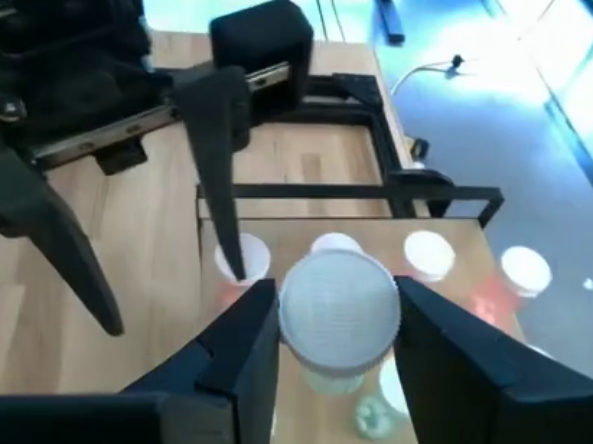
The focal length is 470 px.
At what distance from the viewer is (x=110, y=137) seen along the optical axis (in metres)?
0.192

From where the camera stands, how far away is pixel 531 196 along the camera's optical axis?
5.941ft

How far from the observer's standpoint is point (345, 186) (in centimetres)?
29.9

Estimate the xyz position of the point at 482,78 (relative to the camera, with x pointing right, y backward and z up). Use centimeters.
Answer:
(90.8, -226.1, 70.1)

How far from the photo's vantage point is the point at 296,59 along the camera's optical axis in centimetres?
20.5

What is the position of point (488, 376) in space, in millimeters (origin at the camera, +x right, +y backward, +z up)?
(25, -62, -20)

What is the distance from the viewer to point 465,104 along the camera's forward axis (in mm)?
2118

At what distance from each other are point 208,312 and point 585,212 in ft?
6.316

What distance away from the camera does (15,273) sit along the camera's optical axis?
1.385 ft

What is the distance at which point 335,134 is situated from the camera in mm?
592

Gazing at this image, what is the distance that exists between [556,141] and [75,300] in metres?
2.163

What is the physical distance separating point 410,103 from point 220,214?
2.025m

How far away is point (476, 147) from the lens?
195.3 centimetres

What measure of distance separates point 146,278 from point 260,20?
30.1 cm

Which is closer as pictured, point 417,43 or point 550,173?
point 550,173

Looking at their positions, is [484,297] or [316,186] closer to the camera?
[484,297]

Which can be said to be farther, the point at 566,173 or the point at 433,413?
the point at 566,173
